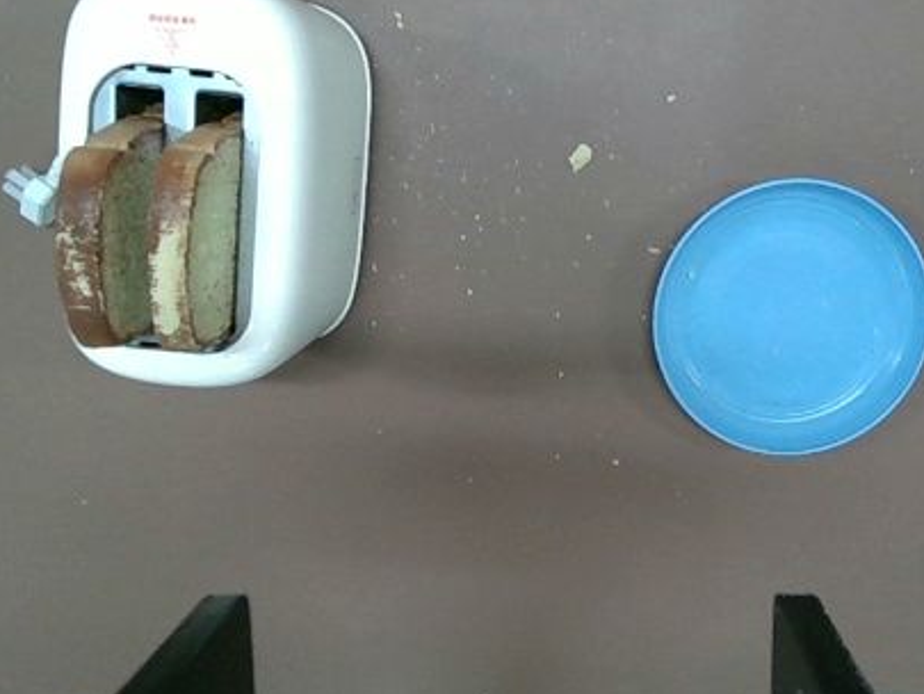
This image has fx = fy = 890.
[request] As the image shows it, is the white toaster left or right of the blue plate at column 792, row 316?
[reply] left
[request] Is the blue plate at column 792, row 316 too wide to fit between gripper fingers that open to 30 centimeters?
[reply] no
[request] The blue plate at column 792, row 316 stays where it is. Does the white toaster need to move up or down in the image to get there?
[reply] down
